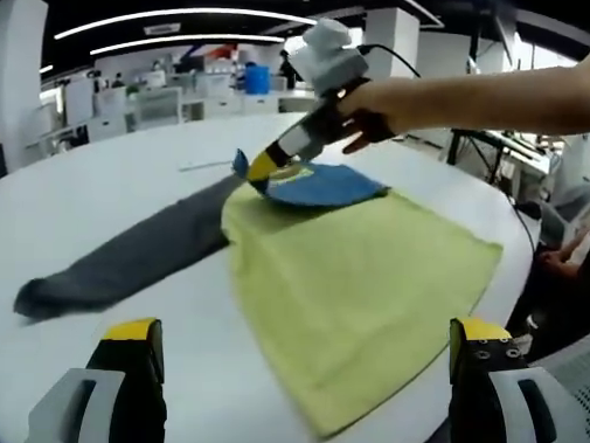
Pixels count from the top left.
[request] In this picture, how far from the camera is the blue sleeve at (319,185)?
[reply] around 41.6 cm
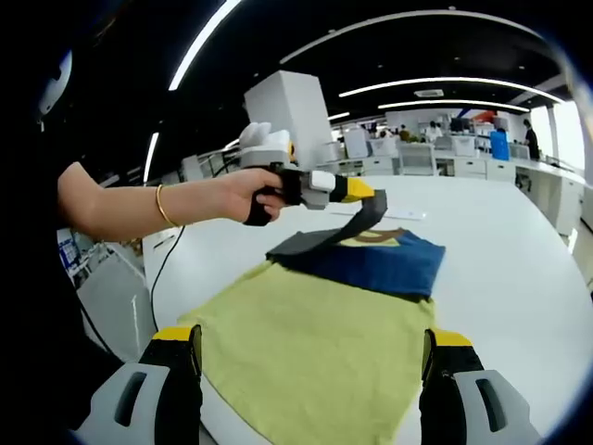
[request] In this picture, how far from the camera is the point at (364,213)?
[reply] around 26.2 cm
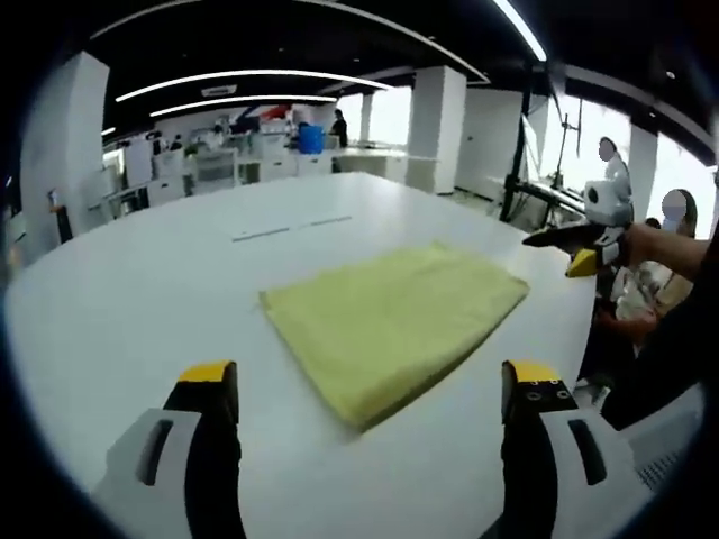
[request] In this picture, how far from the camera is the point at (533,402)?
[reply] around 6.0 cm
